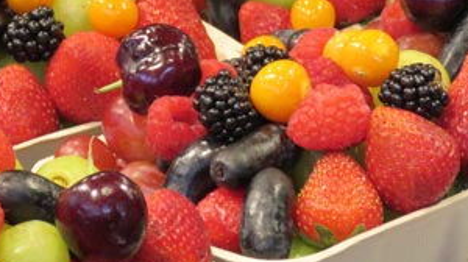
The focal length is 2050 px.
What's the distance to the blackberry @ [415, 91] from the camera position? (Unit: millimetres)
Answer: Around 642 millimetres
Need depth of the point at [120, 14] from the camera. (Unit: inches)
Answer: Around 28.2 inches
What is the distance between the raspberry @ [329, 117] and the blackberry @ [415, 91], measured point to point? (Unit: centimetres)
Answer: Around 3.1 centimetres
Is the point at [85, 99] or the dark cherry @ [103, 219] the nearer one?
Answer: The dark cherry @ [103, 219]
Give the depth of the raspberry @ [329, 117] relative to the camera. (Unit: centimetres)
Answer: Around 63.1 centimetres
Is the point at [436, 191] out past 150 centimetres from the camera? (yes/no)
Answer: No
